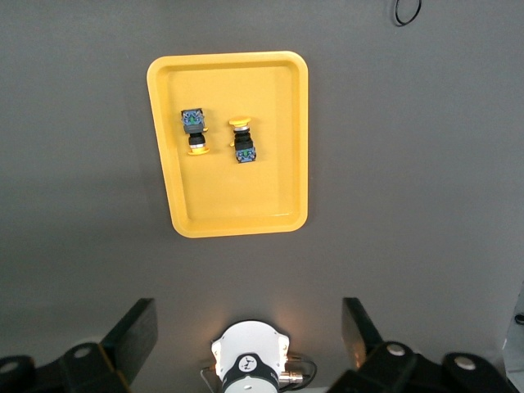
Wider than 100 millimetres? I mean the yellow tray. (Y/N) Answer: Y.
